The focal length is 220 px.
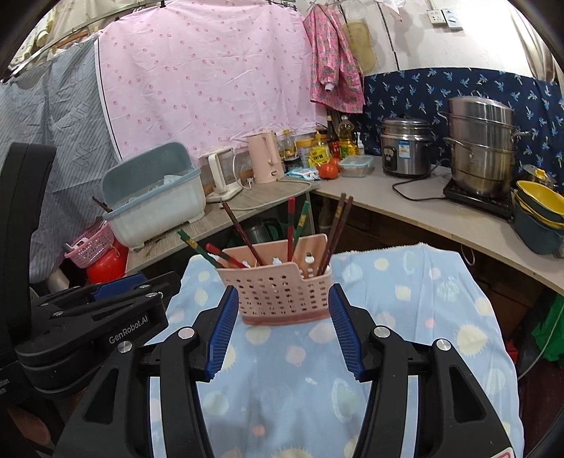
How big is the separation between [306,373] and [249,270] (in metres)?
0.187

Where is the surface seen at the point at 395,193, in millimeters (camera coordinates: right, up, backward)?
(411, 160, -719)

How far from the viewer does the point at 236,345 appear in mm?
365

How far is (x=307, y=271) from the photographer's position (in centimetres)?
39.9

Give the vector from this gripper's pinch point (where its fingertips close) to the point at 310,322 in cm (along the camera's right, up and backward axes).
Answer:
(4.8, -12.1, -25.0)

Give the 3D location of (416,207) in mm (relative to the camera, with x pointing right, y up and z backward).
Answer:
(424, 94, -602)

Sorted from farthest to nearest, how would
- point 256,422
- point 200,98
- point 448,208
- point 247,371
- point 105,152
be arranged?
point 200,98 → point 105,152 → point 448,208 → point 247,371 → point 256,422

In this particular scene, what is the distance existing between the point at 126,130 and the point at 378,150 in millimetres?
1397

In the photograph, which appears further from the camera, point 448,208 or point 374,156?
point 374,156

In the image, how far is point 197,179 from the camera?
2.389 ft

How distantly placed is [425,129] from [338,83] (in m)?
0.599

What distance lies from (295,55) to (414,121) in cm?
81.8

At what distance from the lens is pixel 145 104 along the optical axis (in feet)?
2.234

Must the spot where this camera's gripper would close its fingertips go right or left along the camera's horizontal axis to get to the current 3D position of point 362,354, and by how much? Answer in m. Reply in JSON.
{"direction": "right", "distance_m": 0.027}

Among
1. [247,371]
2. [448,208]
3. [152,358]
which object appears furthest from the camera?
[448,208]

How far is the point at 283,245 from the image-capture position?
37.6 centimetres

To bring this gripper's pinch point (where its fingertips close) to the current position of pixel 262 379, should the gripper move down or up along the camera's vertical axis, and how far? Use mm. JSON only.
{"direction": "down", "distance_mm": 193}

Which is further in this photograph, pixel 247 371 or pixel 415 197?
pixel 415 197

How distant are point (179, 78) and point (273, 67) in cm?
52.9

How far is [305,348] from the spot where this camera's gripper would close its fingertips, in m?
0.258

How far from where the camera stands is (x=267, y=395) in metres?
0.270

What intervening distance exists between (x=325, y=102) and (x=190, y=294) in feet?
3.815

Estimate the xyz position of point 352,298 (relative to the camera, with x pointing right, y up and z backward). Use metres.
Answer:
(0.135, -0.120, -0.400)

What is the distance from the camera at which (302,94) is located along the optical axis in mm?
1107

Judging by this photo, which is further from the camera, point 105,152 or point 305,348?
point 105,152

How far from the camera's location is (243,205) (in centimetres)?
81.8

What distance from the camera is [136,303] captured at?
3.21 inches
